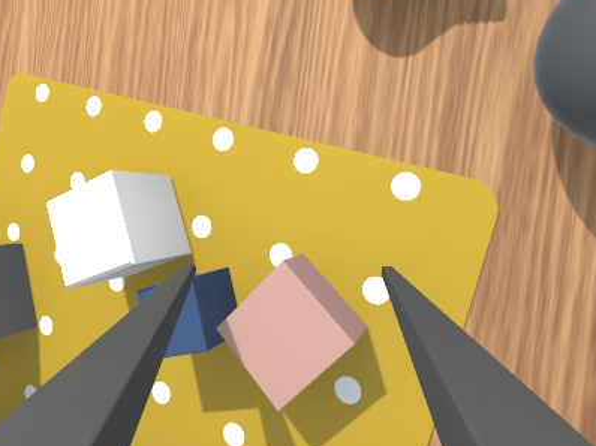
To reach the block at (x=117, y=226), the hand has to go left.
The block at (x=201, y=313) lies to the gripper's left.
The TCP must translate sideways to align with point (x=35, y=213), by 6.1 inches to the left.
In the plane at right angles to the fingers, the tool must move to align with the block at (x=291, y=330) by 0.0 inches to the right and 0.8 inches down.
